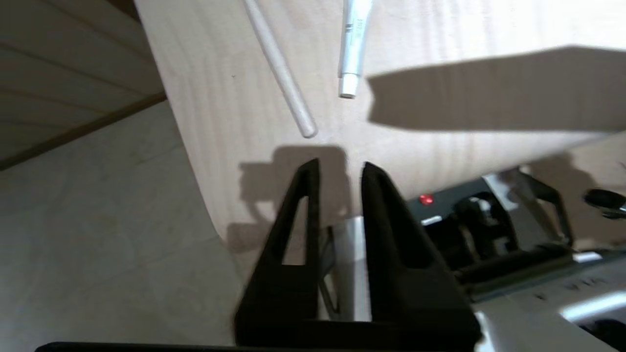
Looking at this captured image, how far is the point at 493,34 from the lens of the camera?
8.08 inches

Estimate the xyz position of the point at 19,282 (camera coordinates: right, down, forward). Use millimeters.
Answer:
(-956, 334, 1023)

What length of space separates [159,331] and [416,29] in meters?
1.16

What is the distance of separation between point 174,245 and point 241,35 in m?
0.92

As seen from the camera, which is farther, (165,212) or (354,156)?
(165,212)

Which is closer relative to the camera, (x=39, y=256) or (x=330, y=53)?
(x=330, y=53)

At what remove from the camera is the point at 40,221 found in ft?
3.31

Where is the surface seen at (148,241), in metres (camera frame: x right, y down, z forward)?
(-0.517, 0.194, 0.990)

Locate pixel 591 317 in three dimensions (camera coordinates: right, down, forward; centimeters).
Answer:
(21.8, 10.9, 25.0)

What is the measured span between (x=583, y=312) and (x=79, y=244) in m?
1.22

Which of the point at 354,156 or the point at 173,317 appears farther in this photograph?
the point at 173,317

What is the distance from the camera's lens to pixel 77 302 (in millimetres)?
1017

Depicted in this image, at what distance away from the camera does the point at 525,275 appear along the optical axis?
323mm

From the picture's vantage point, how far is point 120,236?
3.260 ft

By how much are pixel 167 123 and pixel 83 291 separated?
606 millimetres

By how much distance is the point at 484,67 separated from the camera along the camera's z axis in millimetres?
207

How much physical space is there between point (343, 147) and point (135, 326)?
1123mm

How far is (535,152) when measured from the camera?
0.723ft

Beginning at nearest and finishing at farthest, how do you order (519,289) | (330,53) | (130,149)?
(330,53), (519,289), (130,149)

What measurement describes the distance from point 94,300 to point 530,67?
49.62 inches

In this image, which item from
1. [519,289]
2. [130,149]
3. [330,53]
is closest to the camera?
[330,53]

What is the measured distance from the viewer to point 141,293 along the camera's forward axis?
1.01 metres

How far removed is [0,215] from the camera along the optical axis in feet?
3.32
